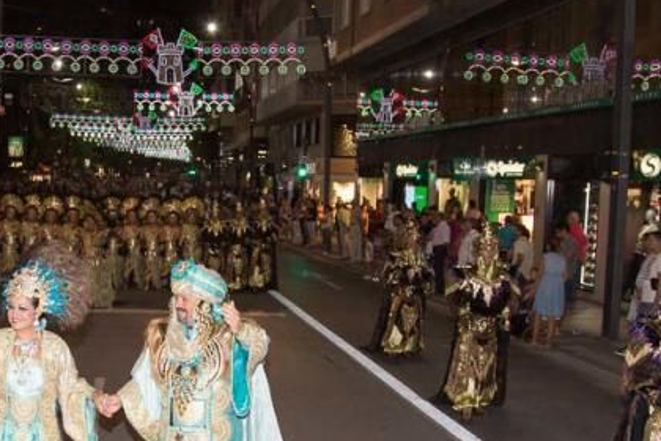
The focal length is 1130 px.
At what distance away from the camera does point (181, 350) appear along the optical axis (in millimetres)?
5488

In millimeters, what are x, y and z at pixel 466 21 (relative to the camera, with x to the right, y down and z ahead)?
(3530, -5261, 31480)

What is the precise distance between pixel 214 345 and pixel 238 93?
72.2 meters

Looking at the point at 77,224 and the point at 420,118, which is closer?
the point at 77,224

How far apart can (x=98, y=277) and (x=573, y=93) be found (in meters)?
10.8

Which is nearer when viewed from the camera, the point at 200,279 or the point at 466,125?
the point at 200,279

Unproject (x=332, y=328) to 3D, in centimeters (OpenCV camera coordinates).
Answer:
(3, 162, 1712)

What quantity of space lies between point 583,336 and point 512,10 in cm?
1331

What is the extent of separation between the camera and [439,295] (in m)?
22.7

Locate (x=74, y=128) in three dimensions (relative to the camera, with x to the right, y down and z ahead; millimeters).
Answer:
(-17244, -6272, 75507)

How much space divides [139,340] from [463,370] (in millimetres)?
5391

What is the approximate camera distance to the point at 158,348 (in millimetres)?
5571

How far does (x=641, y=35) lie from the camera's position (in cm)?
2183

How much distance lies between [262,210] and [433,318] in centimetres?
497

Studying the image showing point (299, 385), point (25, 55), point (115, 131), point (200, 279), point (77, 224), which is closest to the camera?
point (200, 279)

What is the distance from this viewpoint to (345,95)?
154 ft

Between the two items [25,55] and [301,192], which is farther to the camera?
[301,192]

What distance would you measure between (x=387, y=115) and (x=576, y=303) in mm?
16208

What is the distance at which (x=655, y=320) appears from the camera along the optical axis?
6.99 metres

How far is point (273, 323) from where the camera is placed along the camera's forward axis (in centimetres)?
1736

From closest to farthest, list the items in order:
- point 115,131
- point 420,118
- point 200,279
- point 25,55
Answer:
point 200,279 → point 25,55 → point 420,118 → point 115,131

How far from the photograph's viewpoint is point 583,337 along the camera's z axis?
1661cm

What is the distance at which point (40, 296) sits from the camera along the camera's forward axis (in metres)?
5.45
